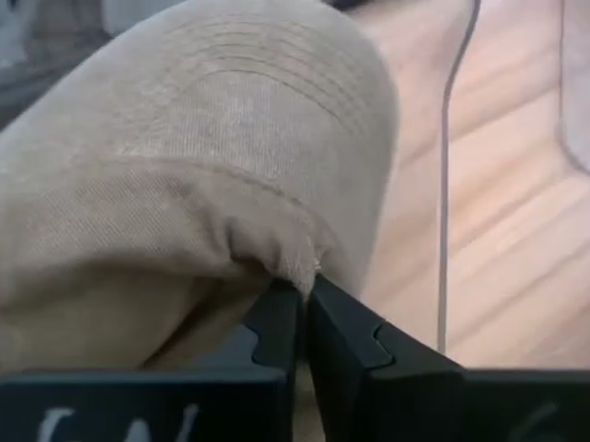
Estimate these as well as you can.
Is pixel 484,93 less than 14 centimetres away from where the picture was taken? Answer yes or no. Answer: no
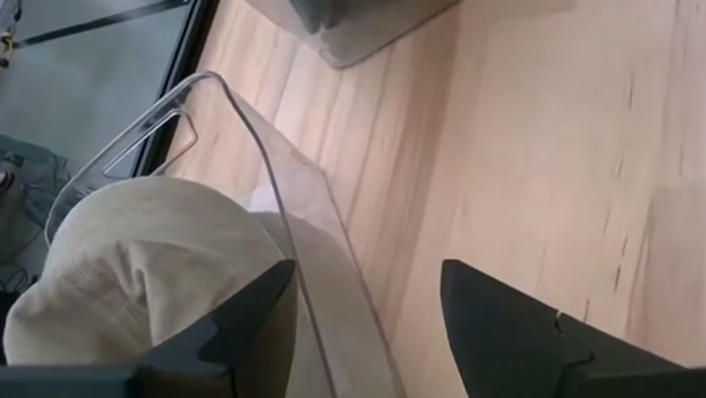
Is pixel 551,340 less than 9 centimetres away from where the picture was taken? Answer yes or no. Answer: yes
